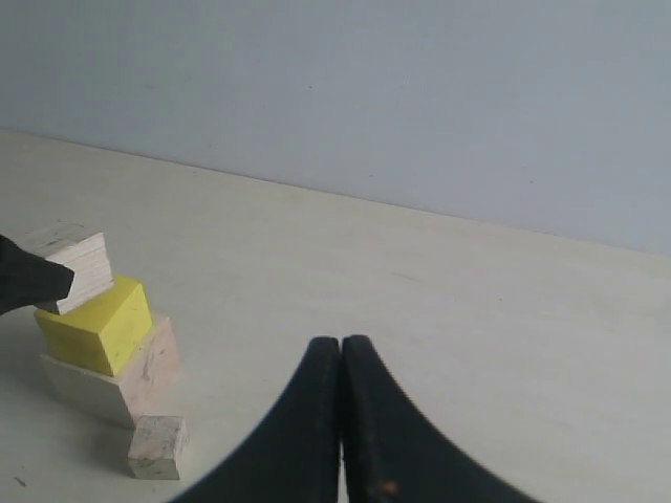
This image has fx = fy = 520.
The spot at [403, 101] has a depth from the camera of 658 millimetres.
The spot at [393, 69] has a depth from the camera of 634 millimetres.
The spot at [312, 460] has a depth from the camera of 70 millimetres.
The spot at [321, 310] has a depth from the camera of 607 millimetres.
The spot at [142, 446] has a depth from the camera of 439 millimetres.
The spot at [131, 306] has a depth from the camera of 443 millimetres.
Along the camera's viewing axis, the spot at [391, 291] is 634 millimetres out.
